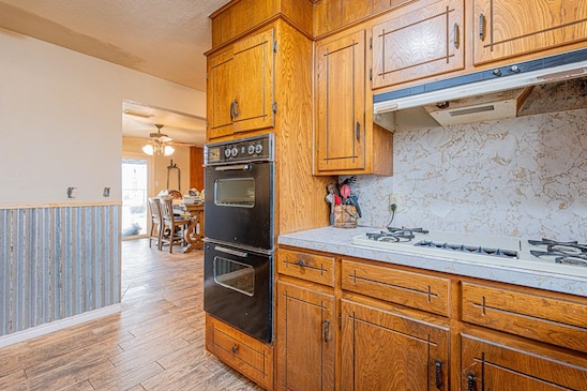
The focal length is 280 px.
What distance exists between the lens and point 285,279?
1.62m

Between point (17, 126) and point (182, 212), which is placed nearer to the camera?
point (17, 126)

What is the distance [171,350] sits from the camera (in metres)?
2.24

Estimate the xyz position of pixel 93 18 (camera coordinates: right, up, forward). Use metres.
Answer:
(-1.50, 1.34, 2.22)

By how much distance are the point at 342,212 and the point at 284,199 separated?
1.57 feet

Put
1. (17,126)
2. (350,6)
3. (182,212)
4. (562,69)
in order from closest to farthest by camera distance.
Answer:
(562,69) < (350,6) < (17,126) < (182,212)

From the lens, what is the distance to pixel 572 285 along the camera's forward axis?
2.67 feet

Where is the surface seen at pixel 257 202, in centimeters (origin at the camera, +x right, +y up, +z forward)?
(-20, -4, 169)

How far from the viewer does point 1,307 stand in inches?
96.0

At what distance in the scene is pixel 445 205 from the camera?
65.5 inches

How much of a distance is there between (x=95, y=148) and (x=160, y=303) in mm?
1717

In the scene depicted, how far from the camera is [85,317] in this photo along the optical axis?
2.81 metres

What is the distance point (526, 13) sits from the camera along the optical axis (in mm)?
1112

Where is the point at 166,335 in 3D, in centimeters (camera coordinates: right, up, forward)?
(-105, -117, 247)

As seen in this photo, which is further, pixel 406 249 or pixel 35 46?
pixel 35 46

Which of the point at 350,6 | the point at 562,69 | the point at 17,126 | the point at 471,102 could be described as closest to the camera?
the point at 562,69

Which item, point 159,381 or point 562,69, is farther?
point 159,381

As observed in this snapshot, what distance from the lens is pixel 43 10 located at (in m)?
2.13

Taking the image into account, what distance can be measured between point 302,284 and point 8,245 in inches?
99.8

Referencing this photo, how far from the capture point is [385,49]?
152 cm

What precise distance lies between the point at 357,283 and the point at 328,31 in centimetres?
153

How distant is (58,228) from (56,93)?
47.9 inches

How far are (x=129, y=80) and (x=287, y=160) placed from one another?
245 centimetres
